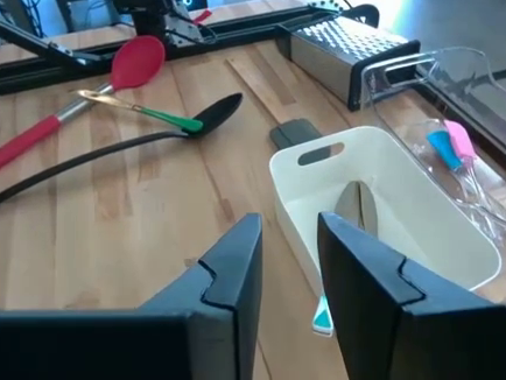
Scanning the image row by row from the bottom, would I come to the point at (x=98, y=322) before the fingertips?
Yes.
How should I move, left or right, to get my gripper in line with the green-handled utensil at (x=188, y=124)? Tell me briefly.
Left for the green-handled utensil at (x=188, y=124).
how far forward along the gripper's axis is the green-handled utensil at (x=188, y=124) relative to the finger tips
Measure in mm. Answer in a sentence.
It's 417 mm.
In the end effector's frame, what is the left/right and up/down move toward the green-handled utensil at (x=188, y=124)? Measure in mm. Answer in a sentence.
You'd move 112 mm to the left and 74 mm down.
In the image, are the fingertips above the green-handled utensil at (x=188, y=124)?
No.
